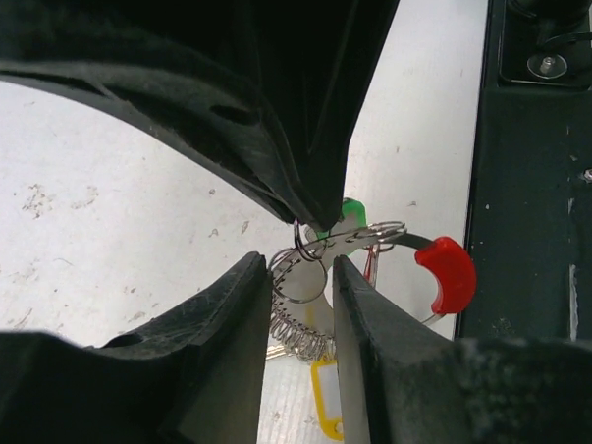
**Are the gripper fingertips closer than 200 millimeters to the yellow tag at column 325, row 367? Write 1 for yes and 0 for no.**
1

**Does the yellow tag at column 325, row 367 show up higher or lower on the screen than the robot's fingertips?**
lower

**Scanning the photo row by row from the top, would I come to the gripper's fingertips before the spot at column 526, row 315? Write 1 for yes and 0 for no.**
1

